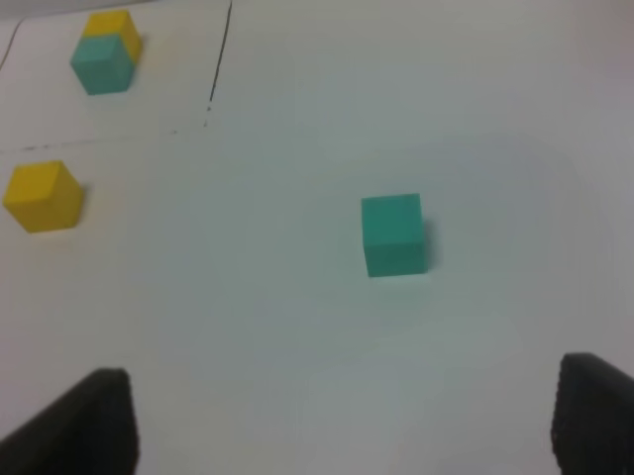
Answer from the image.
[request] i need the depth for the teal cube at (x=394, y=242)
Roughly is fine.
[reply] Depth: 15 in.
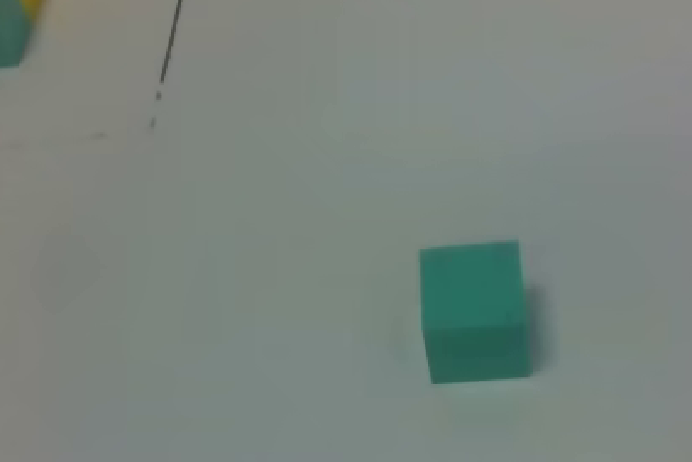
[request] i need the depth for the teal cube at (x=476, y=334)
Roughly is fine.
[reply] Depth: 15 in.
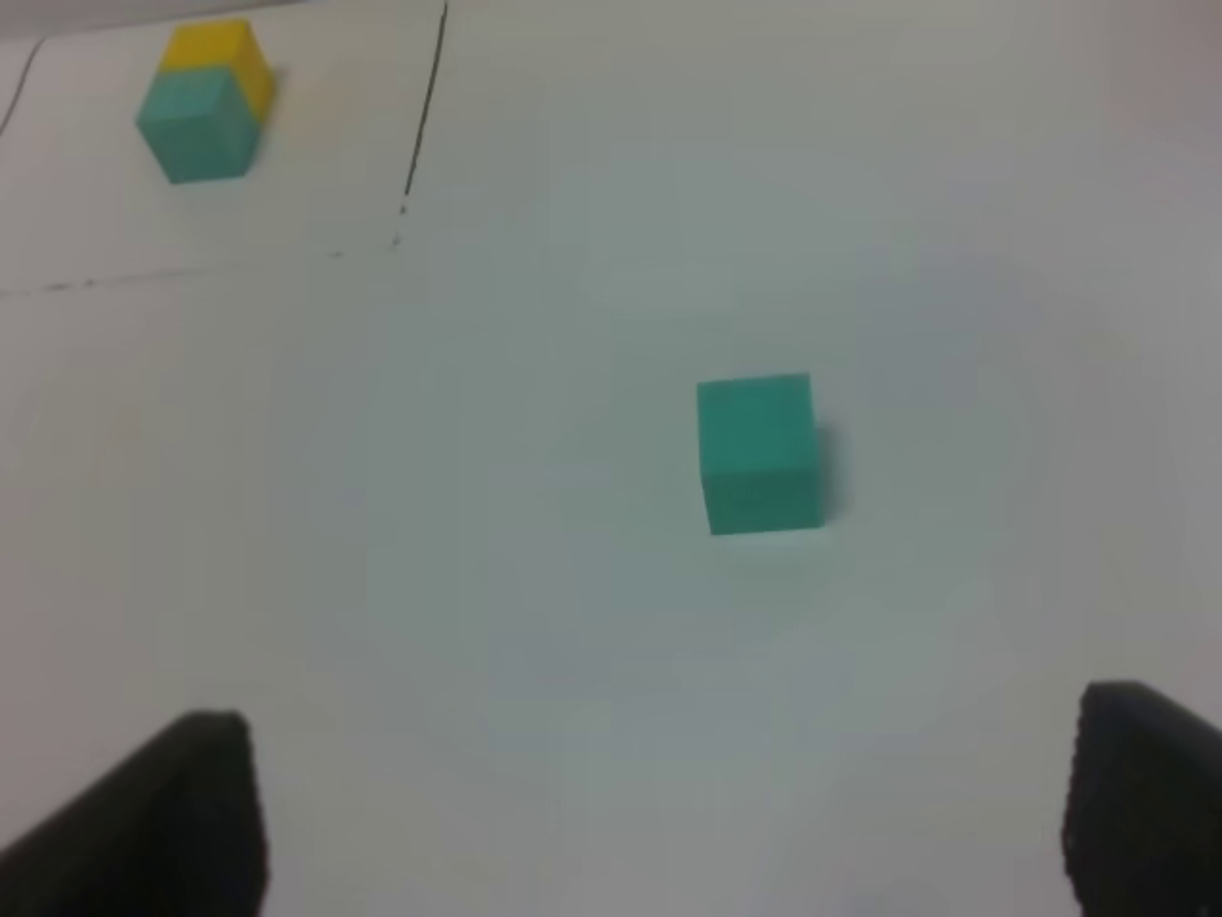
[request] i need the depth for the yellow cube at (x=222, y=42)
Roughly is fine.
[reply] Depth: 23 in.
